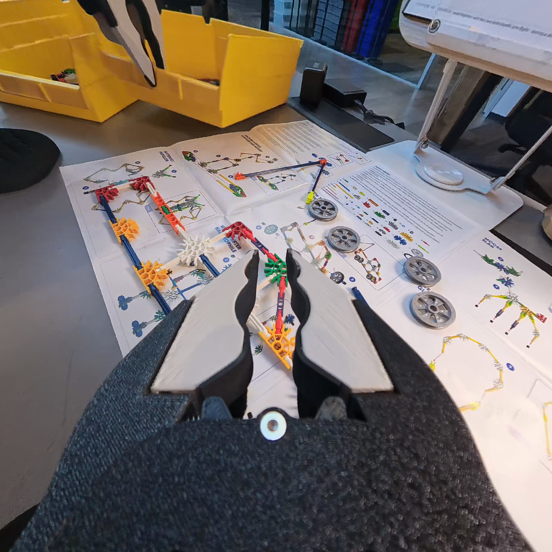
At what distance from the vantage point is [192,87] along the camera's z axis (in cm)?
31.2

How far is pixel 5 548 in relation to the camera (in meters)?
0.109

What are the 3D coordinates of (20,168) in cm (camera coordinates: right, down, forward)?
(-30.5, -12.9, 27.6)

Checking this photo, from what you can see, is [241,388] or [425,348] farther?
[425,348]

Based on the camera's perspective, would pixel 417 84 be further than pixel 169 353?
Yes

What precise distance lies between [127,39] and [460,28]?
0.384 m

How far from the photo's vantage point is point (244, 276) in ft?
0.357

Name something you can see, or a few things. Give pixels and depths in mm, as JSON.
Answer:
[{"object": "instruction sheet", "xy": [403, 209], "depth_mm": 327}, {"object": "green connector", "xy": [276, 268], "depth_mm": 228}, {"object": "rod-and-connector assembly", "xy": [127, 229], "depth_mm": 248}]

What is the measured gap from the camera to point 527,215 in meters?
0.352

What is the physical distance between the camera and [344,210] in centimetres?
31.2

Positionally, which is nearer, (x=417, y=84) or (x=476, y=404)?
(x=476, y=404)

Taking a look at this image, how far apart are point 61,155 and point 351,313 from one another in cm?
44.2

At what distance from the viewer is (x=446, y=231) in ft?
1.005

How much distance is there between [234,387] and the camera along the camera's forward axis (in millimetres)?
71

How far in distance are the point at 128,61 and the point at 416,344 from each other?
0.503 m

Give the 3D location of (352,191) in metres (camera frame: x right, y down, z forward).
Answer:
(0.113, -0.125, 0.342)

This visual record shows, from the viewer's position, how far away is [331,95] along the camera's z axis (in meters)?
0.551

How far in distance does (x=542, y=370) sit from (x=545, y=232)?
233mm
